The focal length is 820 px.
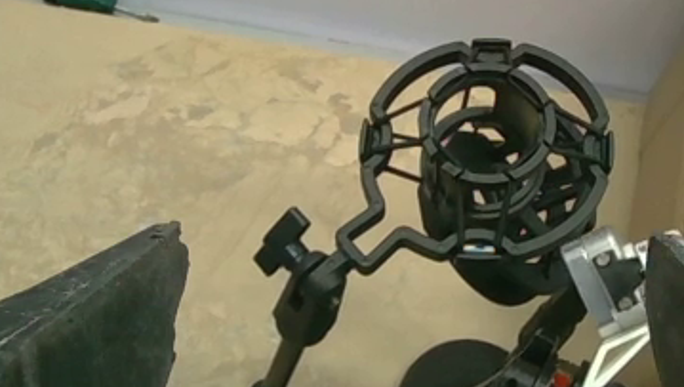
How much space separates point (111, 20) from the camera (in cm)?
70.9

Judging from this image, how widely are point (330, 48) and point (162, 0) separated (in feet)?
0.51

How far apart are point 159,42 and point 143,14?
60mm

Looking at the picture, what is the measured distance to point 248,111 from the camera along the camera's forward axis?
68.5 cm

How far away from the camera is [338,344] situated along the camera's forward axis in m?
0.58

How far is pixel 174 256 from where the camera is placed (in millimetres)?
148

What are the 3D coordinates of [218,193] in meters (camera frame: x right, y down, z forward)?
(-0.089, -0.002, 0.632)

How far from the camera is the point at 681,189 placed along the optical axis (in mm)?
511

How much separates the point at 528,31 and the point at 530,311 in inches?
11.70

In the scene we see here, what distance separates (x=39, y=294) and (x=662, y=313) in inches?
3.65

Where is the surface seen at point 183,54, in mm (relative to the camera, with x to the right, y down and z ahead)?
(-131, -119, 708)

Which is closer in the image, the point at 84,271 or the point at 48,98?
the point at 84,271

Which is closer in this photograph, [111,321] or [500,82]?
[111,321]

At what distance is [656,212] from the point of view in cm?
58.5

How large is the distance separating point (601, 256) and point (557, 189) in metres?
0.03

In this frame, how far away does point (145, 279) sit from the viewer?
13.3cm

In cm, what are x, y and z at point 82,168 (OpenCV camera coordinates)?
(-18.2, -2.0, 61.6)

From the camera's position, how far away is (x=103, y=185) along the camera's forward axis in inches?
24.08

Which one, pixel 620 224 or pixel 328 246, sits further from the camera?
pixel 620 224

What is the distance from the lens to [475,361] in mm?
576

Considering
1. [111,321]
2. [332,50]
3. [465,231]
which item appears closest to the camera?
[111,321]

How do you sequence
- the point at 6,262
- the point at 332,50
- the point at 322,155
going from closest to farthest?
the point at 6,262, the point at 322,155, the point at 332,50

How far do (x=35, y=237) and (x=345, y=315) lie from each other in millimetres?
212
